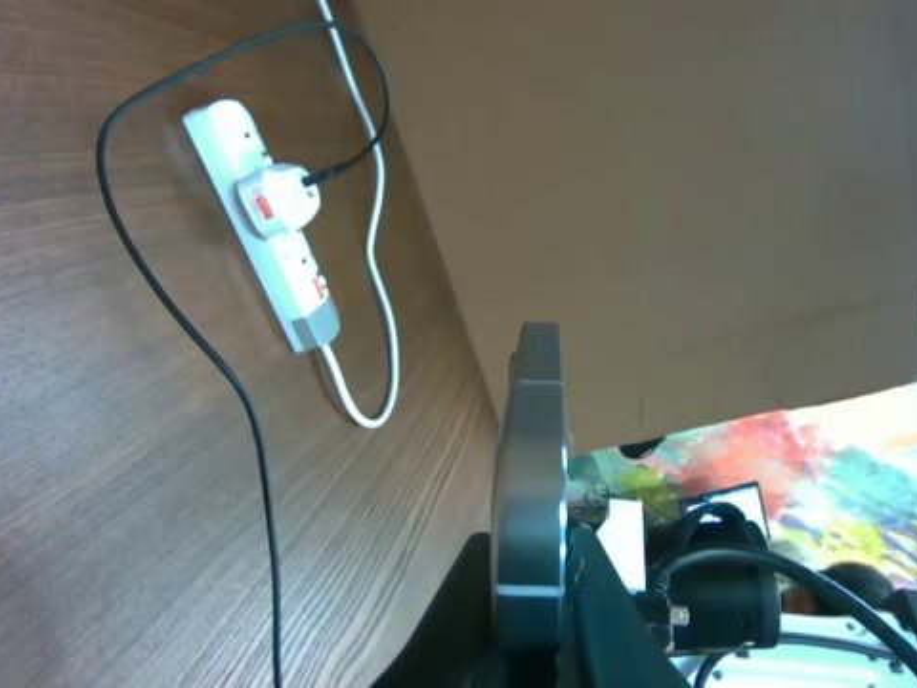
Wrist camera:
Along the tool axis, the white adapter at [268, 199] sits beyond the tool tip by 38.2 cm.
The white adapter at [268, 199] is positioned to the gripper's left.
